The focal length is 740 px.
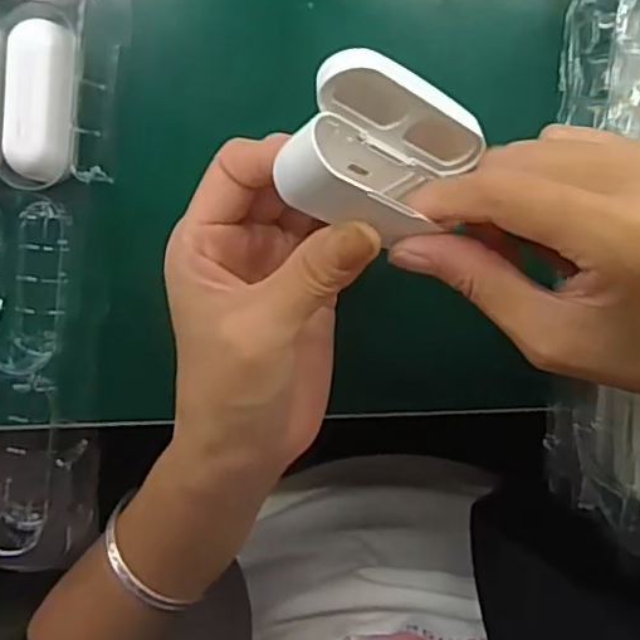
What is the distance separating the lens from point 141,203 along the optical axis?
339 millimetres

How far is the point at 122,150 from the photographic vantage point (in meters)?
0.328

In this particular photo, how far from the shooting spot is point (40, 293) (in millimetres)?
333

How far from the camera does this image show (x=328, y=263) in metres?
0.246

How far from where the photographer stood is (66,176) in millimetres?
300

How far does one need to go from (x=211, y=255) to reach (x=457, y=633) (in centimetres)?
20.3

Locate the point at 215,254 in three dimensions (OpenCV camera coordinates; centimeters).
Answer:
(-3.8, -2.4, 27.1)

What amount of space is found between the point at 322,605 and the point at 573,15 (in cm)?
31.1

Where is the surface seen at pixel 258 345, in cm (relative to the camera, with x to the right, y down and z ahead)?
(-2.1, 0.8, 25.1)

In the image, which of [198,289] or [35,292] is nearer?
[198,289]

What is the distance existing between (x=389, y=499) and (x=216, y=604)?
0.127 meters

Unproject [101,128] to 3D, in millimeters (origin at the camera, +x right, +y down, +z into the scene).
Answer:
(-95, -83, 319)

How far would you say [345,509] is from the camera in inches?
17.28

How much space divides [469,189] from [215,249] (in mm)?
99

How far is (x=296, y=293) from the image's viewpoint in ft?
0.819

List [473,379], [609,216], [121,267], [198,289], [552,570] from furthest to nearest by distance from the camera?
[473,379] > [121,267] > [552,570] > [198,289] > [609,216]

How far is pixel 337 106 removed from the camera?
22.2 cm

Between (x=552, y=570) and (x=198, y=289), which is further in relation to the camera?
(x=552, y=570)

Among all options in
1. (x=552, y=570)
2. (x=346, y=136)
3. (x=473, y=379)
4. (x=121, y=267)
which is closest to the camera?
(x=346, y=136)

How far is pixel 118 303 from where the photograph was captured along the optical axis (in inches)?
13.42

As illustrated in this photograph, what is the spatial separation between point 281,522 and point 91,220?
20.6 centimetres

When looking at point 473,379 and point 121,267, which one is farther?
point 473,379
